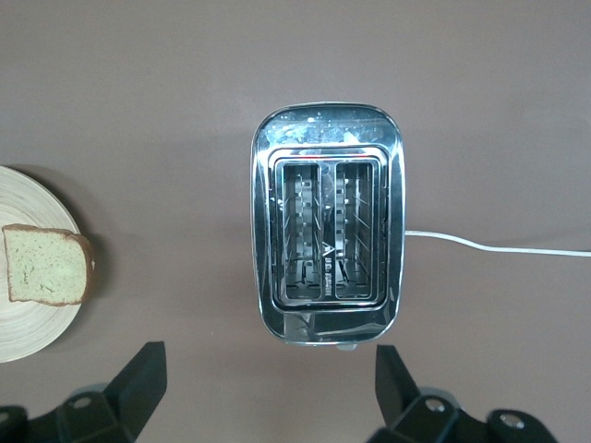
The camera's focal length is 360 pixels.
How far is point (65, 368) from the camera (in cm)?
58.7
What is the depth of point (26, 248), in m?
0.515
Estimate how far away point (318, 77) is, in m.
0.509
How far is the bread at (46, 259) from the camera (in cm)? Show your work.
True span ≈ 11.2 cm
Endpoints: (41, 302), (50, 228)
Apparent span = sqrt((50 - 41)^2 + (302 - 228)^2) = 75 px
Depth = focal length * true span / apparent span = 360 * 11.2 / 75 = 53.8 cm
